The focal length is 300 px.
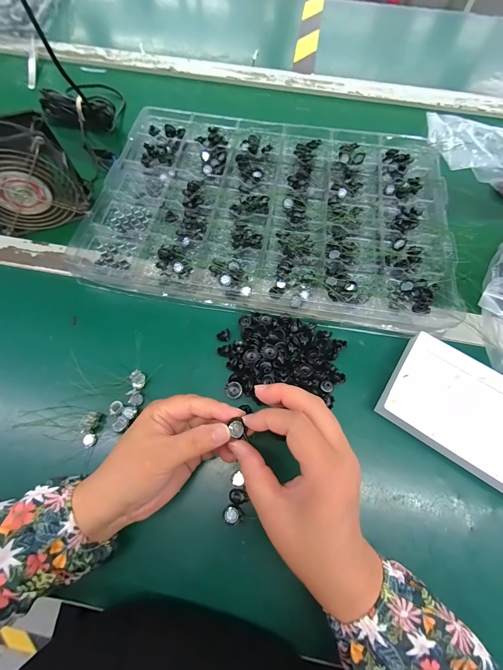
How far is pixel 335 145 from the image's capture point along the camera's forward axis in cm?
43.8

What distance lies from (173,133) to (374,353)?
425mm

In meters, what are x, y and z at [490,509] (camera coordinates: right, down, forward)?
(0.226, 0.165, 0.281)

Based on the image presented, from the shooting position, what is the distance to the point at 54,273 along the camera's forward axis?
37.0 centimetres

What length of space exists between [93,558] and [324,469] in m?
0.183

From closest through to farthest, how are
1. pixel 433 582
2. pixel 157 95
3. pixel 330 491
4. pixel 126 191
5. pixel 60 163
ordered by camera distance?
pixel 330 491, pixel 433 582, pixel 60 163, pixel 126 191, pixel 157 95

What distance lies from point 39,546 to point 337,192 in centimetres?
47.5

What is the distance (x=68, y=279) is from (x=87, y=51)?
20.57 inches

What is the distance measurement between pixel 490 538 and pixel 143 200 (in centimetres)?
53.5

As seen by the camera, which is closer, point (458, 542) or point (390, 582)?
point (390, 582)

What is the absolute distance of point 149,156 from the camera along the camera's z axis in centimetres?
42.8

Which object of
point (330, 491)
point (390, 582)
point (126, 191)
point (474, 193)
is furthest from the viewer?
point (474, 193)

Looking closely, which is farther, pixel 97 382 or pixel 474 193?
pixel 474 193

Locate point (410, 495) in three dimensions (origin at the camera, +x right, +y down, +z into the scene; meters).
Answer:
(0.151, 0.153, 0.283)

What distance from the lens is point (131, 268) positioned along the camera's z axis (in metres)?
0.359

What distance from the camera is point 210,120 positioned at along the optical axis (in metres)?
0.452

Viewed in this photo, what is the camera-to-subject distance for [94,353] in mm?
329

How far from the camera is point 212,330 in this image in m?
0.341

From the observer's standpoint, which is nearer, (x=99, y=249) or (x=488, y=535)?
(x=488, y=535)

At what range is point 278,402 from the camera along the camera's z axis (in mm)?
217

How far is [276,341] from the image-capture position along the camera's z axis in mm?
330

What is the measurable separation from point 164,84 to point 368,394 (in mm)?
657

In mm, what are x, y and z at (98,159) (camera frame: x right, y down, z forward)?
(-233, -267, 451)
